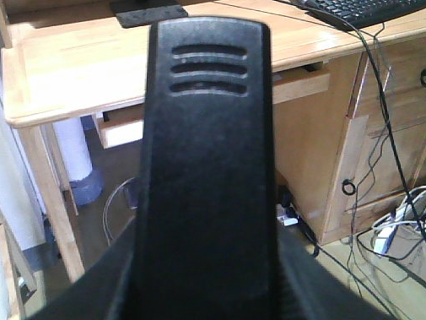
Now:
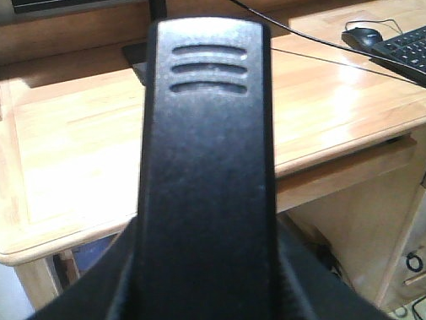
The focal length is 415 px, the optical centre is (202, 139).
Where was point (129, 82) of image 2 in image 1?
[112, 25]
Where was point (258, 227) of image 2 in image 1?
on the gripper
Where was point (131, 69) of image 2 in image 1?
[114, 17]
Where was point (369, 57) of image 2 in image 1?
[304, 10]
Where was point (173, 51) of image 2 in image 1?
moved
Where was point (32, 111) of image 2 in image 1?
[35, 42]
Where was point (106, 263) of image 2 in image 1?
on the gripper
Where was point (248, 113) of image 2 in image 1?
moved
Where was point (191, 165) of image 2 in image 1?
moved
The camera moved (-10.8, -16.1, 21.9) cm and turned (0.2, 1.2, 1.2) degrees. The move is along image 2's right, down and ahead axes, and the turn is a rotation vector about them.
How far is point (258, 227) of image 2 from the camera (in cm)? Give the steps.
Same point in image 1: it moves with the camera, so can't triangulate
Depth by eye ≈ 8.9 cm
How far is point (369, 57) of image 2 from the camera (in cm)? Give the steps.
Same point in image 1: (304, 10)
Lens distortion: small
With the camera's turn undone = (304, 10) rotated by (-0.2, -1.2, -1.2) degrees = (292, 10)
Shift in x = 292 - 369 = -77 px
Pixels from centre = 292 - 202 = 90 px
Depth = (focal length * move right - pixels from centre * move ahead) / shift = (415 * (-10.8) - 90 * 21.9) / (-77) = (-4482 - 1971) / (-77) = -6453 / (-77) = 83.8 cm
